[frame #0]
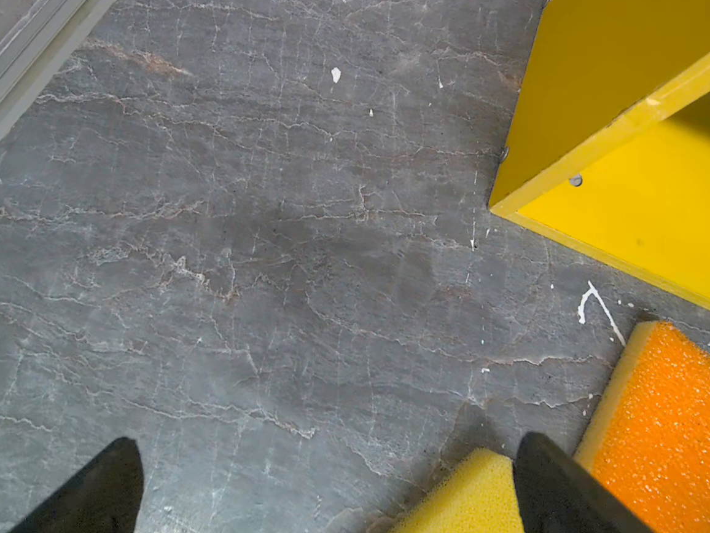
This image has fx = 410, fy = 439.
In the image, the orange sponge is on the right.
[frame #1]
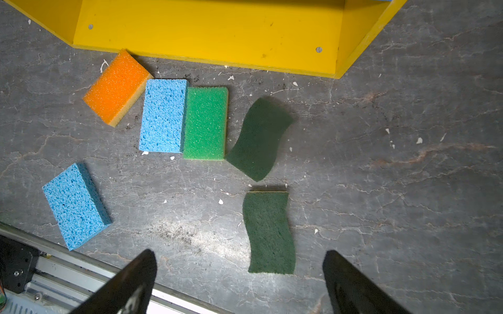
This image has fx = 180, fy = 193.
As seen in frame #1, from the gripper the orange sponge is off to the left.
